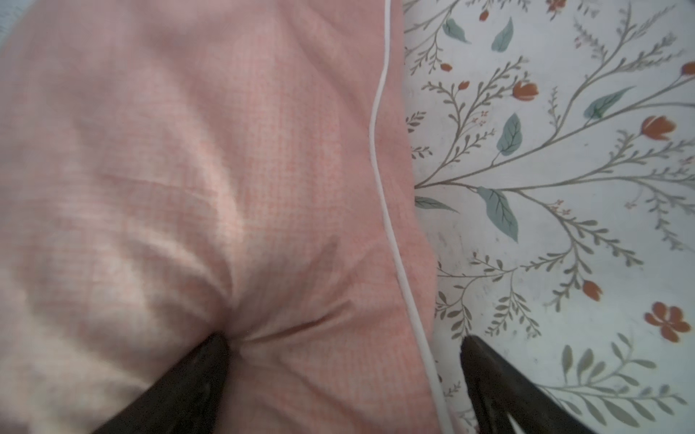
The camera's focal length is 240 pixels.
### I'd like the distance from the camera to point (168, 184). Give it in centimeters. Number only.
8

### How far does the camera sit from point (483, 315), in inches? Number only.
6

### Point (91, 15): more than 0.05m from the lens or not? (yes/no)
Yes.

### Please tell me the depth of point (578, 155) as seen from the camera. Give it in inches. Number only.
6

